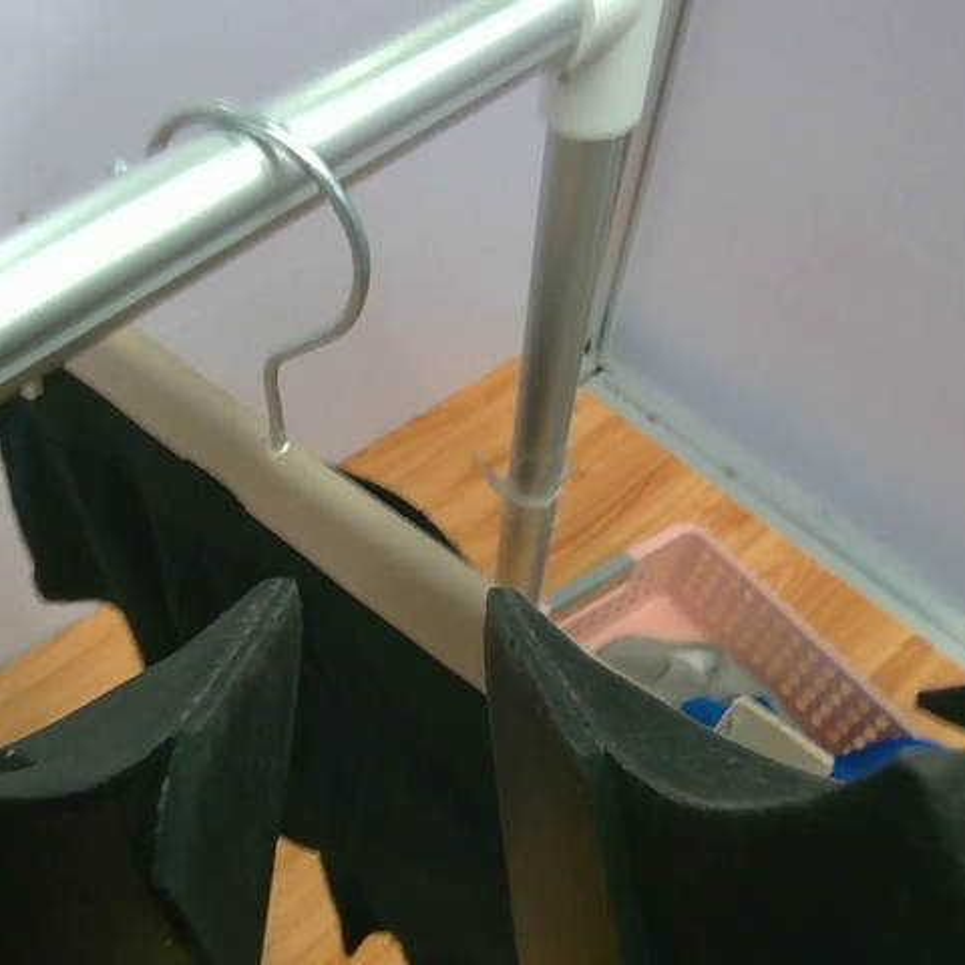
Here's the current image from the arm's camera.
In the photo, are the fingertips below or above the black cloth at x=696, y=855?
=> Above.
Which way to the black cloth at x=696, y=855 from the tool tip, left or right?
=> Right.
